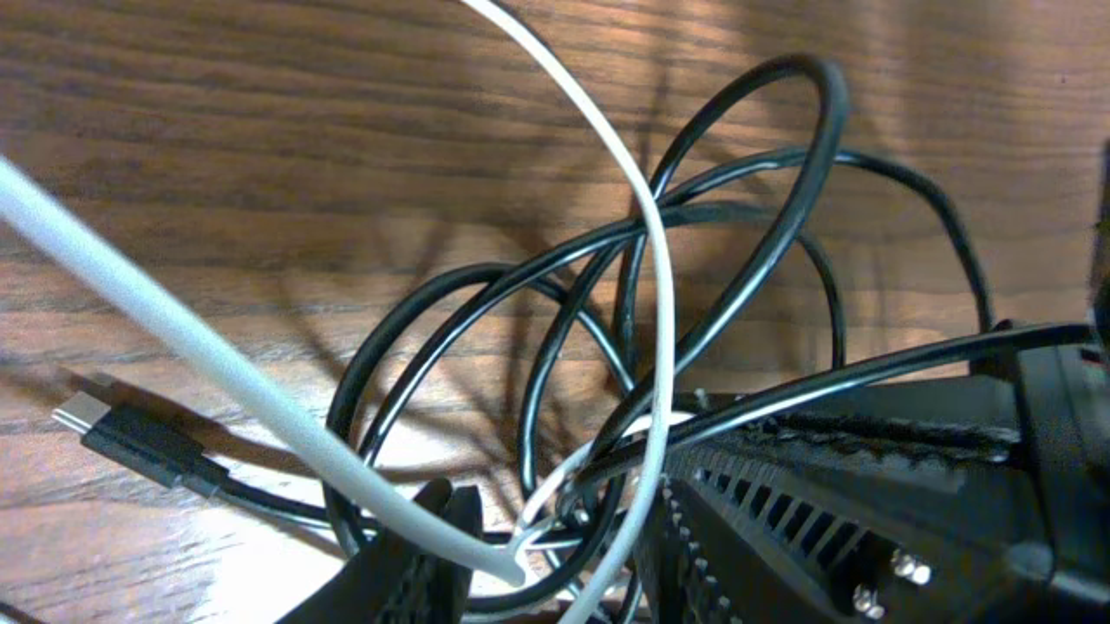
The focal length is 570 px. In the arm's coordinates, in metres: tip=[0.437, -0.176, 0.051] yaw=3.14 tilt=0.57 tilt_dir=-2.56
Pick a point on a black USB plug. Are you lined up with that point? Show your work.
Black USB plug: pixel (125, 434)
Where the gripper would land: (449, 412)
Gap right in the image ≈ -0.067 m
Gap up in the image ≈ 0.007 m (measured parallel to the ground, though from here the point appears below the landing spot)
Image right, in the arm's axes = (cos(yaw), sin(yaw)) = (cos(3.14), sin(3.14)) = (-1.000, 0.002)
Image up, in the arm's axes = (-sin(yaw), cos(yaw)) = (-0.002, -1.000)
Move = gap right · image right + gap up · image up = -0.067 · (-1.000, 0.002) + 0.007 · (-0.002, -1.000) = (0.067, -0.007) m
New position = tip + move = (0.437, -0.176) + (0.067, -0.007) = (0.504, -0.183) m
Length of the move = √(0.067² + (-0.007)²) = 0.067 m
Lined up (within 0.02 m)? 0.067 ≥ 0.02, so no
